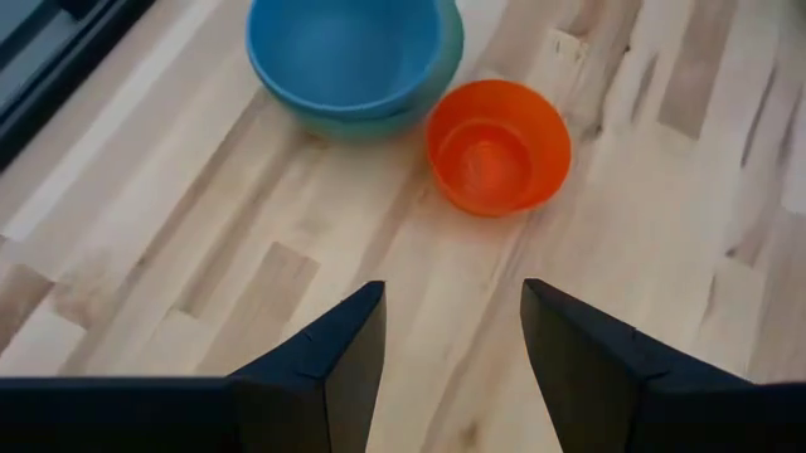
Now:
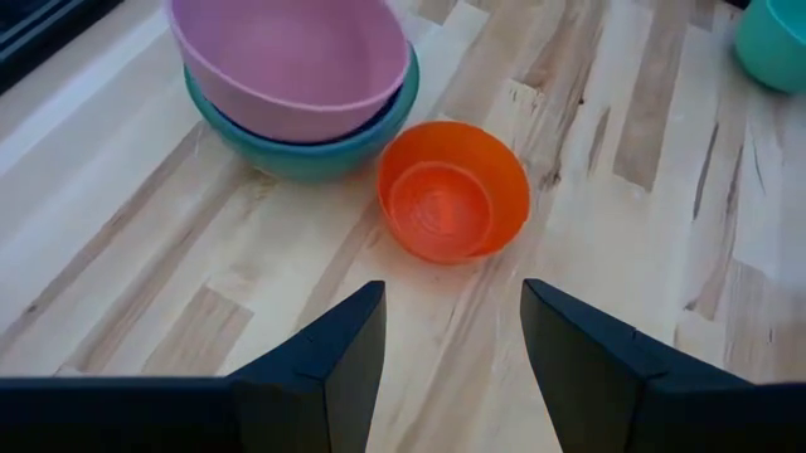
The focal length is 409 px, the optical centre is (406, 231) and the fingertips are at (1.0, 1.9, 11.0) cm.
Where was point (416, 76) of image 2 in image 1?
[460, 34]
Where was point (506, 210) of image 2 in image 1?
[548, 166]
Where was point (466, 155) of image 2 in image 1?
[509, 112]
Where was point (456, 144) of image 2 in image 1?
[499, 102]
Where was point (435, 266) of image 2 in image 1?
[480, 218]
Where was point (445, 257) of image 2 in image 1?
[489, 210]
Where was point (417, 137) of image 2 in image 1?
[462, 97]
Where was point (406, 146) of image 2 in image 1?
[451, 106]
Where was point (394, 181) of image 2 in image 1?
[441, 140]
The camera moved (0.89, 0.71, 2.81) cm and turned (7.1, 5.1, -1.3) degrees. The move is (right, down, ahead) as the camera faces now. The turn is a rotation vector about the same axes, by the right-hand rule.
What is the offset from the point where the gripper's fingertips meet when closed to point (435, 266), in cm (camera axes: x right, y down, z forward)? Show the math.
In image 1: (480, 218)
Lens distortion: small
With the camera's turn undone = (480, 218) rotated by (-7.1, -5.1, 1.3) degrees = (443, 270)
Shift in x = 443 − 435 = 8 px, too small to triangulate
Depth by eye ≈ 32.7 cm
Right of the camera = (x − centre x) × depth / focal length = (435 − 406) × 32.7 / 409 = 2.3 cm
Down from the camera = (y − centre y) × depth / focal length = (266 − 231) × 32.7 / 409 = 2.8 cm
From the fingertips = (right, down, depth) − fingertips = (2.3, 2.8, 32.7) − (1.0, 1.9, 11.0) = (1.3, 0.9, 21.7) cm
Between the fingers? no
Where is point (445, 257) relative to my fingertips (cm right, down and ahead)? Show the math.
In image 1: (489, 210)
Lens distortion: small
With the camera's turn undone = (489, 210) rotated by (-7.1, -5.1, 1.3) degrees = (452, 262)
Shift in x = 452 − 445 = 7 px, too small to triangulate
Depth by eye ≈ 32.6 cm
Right of the camera = (x − centre x) × depth / focal length = (445 − 406) × 32.6 / 409 = 3.1 cm
Down from the camera = (y − centre y) × depth / focal length = (257 − 231) × 32.6 / 409 = 2.1 cm
From the fingertips = (right, down, depth) − fingertips = (3.1, 2.1, 32.6) − (1.0, 1.9, 11.0) = (2.1, 0.2, 21.6) cm
Between the fingers? no
